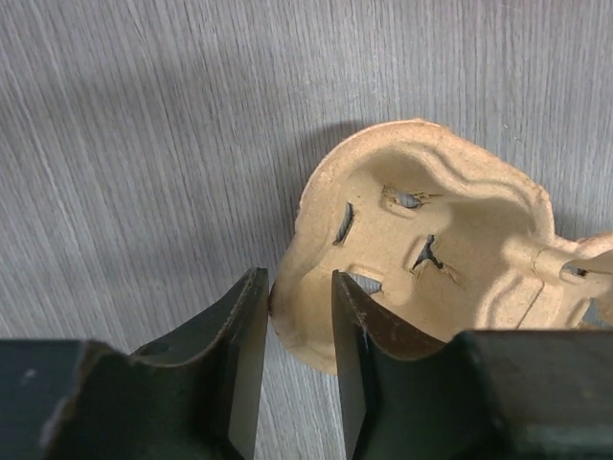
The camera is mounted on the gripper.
Q1. At what distance from the camera does the surface at (220, 253) appear?
[A] 387 mm [B] 1790 mm [C] 180 mm [D] 832 mm
A1. C

Q2. At what distance from the camera does the surface at (228, 84) appear?
[A] 157 mm [B] 345 mm [C] 758 mm
A2. A

Q3. At what distance from the camera does the surface at (482, 364) appear?
[A] 18 mm [B] 33 mm [C] 60 mm [D] 110 mm
A3. B

Q4. At what distance from the camera does the surface at (148, 262) appear?
[A] 299 mm [B] 846 mm [C] 503 mm [D] 177 mm
A4. D

Q5. At what distance from the camera does the surface at (550, 282) appear?
[A] 308 mm [B] 159 mm [C] 82 mm [D] 42 mm
A5. B

